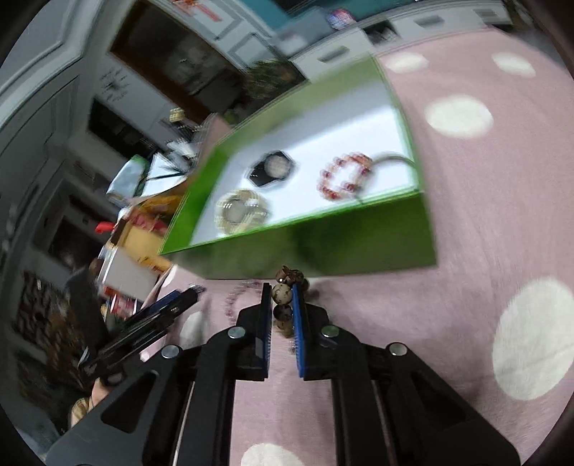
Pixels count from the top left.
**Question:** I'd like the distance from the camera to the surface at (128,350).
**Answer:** around 5.9 in

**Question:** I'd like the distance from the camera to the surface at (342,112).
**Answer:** around 9.3 in

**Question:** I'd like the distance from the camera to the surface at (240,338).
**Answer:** around 2.9 in

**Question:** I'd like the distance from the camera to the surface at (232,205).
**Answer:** around 10.6 in

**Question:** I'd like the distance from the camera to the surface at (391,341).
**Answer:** around 4.3 in

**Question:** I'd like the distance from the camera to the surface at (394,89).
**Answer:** around 9.0 in

